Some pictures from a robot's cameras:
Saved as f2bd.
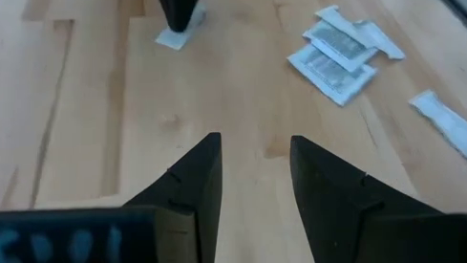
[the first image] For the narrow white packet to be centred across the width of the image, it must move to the left.
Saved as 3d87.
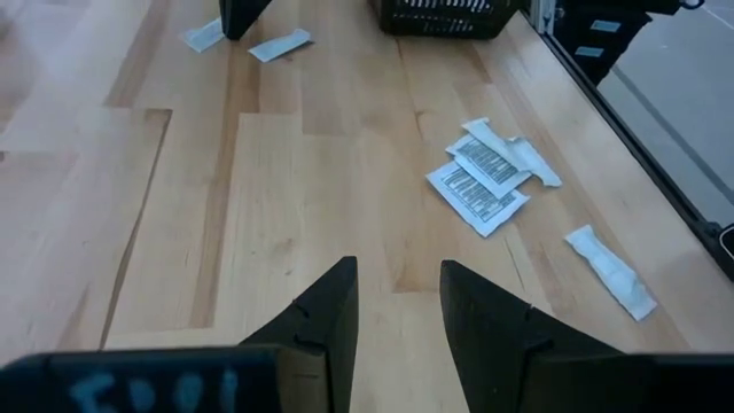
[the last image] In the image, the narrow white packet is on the right.
